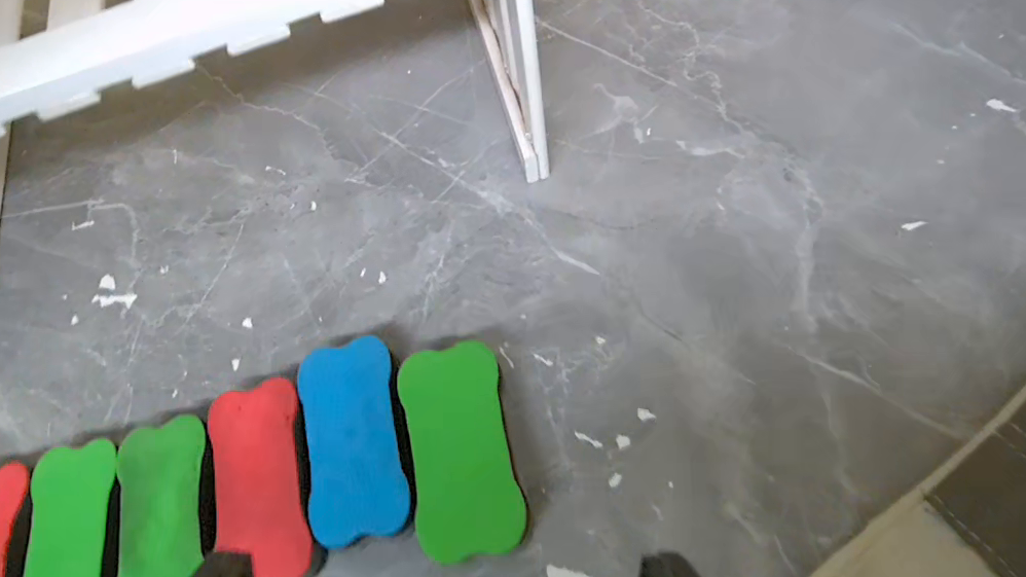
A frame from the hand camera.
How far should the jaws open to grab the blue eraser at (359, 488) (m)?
0.035
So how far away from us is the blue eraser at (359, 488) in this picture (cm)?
25.5
